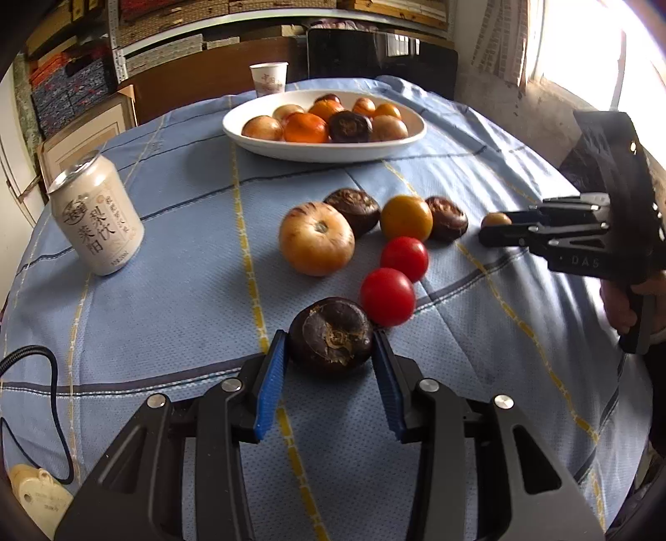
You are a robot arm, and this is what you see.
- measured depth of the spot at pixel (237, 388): 0.075 meters
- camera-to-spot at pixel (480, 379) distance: 0.118 meters
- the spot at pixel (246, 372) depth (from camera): 0.087 meters
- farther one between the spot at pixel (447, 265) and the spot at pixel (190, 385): the spot at pixel (447, 265)
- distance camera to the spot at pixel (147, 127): 0.387 meters
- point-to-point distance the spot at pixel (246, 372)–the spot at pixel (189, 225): 0.154 meters
